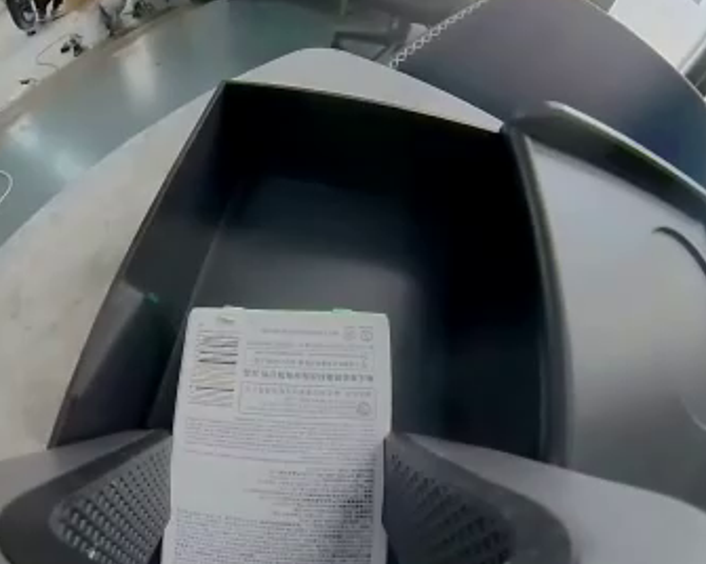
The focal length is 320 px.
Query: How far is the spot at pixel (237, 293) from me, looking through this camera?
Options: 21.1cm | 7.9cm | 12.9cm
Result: 12.9cm
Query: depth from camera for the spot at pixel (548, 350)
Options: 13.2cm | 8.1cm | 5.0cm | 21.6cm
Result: 8.1cm
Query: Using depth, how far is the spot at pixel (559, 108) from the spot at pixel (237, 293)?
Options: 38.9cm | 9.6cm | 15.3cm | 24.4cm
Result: 15.3cm
